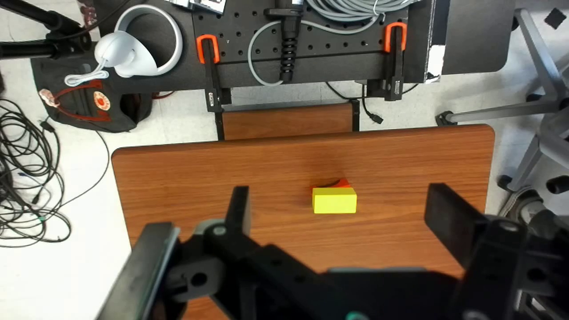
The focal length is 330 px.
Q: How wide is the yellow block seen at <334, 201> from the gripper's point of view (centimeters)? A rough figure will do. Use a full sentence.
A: From the image, the width of the yellow block seen at <334, 201> is estimated at 4 cm.
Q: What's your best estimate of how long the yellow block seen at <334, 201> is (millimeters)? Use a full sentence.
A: Along its longest axis, the yellow block seen at <334, 201> measures 62 mm.
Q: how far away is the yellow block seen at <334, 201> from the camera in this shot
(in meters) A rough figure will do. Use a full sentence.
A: The distance between the lens and the yellow block seen at <334, 201> is 0.47 m.
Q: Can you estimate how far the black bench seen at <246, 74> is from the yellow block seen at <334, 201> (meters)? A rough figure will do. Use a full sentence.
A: Taking depth into account, the yellow block seen at <334, 201> and the black bench seen at <246, 74> are 0.23 m apart.
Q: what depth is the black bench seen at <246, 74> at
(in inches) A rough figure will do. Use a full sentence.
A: The black bench seen at <246, 74> is at a depth of 20 in.
